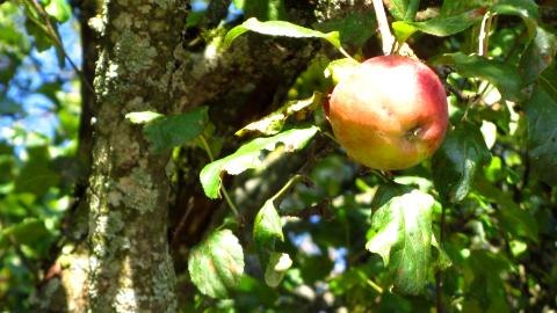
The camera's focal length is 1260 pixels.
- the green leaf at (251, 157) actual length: 7.8 cm
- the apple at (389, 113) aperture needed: 6.6 cm
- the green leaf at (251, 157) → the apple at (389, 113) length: 10.1 cm
